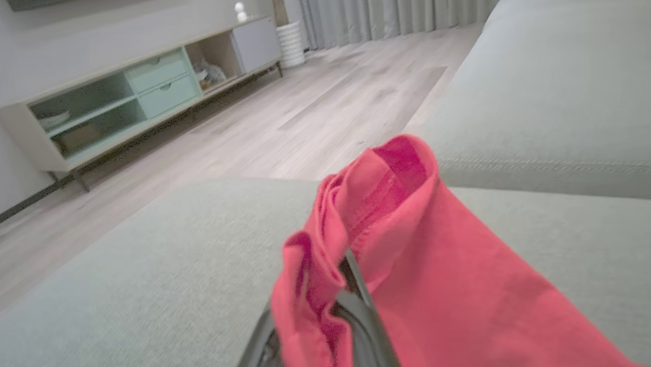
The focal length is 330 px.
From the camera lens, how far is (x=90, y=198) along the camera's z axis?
5.402ft

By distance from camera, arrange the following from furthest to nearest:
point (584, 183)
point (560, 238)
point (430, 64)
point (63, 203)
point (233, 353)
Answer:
point (430, 64) → point (63, 203) → point (584, 183) → point (560, 238) → point (233, 353)

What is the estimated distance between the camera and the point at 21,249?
1354 mm

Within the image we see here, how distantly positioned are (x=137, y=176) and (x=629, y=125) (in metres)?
1.930

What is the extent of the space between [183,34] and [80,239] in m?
1.808

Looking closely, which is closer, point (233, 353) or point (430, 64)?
point (233, 353)

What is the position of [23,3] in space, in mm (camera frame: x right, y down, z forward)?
(-1520, -910, 1676)

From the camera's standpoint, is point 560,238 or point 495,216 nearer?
point 560,238

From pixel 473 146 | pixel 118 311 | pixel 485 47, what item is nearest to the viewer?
pixel 118 311

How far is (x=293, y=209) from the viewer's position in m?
0.392

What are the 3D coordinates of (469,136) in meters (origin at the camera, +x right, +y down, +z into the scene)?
(0.213, -0.069, 0.509)

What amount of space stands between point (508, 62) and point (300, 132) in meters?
1.145

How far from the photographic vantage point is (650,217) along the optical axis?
263 millimetres

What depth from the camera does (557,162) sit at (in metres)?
0.429

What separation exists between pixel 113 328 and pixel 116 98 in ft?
6.927

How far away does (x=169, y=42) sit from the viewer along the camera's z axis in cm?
244.4

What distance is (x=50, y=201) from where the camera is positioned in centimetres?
177.5

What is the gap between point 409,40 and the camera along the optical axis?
3.148 meters

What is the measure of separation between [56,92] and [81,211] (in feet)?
2.141

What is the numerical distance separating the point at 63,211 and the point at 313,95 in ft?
5.198

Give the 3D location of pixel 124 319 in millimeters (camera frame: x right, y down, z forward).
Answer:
(-184, 124, 283)

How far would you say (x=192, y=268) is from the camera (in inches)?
12.84

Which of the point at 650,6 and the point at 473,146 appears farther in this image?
the point at 650,6
